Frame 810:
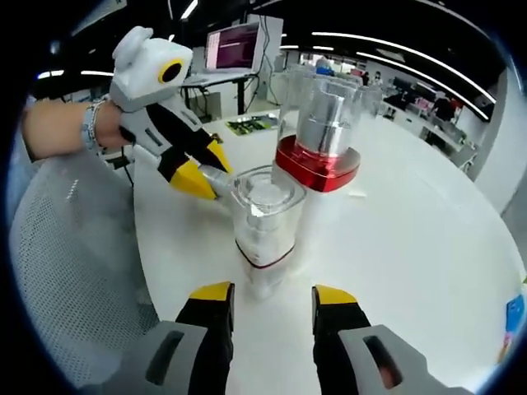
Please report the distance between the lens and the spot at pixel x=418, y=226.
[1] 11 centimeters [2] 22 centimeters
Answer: 2
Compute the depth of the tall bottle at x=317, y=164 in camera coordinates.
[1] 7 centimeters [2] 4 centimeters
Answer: 1
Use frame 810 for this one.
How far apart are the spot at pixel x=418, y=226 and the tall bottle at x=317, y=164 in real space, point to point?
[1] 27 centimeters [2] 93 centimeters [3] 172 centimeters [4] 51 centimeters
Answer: 1
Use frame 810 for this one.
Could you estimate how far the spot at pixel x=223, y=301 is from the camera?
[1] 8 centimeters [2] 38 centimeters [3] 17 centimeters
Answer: 1
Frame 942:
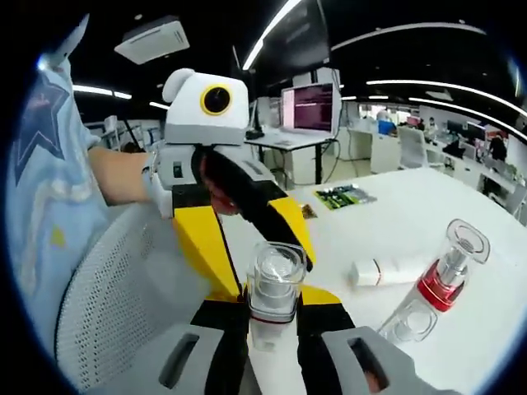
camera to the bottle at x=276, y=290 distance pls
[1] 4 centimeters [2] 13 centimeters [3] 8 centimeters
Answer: 3
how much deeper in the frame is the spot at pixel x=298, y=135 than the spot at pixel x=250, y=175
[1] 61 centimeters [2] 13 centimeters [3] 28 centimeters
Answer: 1
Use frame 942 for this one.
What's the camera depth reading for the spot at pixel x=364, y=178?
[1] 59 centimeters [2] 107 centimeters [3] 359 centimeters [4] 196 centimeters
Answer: 1
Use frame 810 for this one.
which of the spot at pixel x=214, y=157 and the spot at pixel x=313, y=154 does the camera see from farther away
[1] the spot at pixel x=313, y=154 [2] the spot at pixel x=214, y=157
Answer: 2
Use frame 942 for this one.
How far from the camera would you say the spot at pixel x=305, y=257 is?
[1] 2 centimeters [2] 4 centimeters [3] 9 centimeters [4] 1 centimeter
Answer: 3
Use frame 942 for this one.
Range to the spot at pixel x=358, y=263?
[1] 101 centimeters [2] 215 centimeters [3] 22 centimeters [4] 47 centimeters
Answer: 3
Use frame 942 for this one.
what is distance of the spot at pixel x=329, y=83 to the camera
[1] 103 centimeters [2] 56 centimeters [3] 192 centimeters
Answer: 2
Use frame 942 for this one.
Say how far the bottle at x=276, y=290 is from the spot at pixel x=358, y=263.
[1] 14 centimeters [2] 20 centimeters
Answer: 2
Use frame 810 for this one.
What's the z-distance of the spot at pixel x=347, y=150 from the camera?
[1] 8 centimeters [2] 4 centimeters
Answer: 1
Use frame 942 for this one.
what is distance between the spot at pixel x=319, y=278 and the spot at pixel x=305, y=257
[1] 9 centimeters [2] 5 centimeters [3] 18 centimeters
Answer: 3
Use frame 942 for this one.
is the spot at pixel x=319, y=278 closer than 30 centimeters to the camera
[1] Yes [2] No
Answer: 1
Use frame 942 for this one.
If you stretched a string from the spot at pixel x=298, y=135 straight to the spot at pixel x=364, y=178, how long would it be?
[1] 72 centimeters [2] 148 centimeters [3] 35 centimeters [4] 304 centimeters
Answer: 3
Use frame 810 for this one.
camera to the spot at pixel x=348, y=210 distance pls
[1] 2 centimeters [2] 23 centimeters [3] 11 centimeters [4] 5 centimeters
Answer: 2
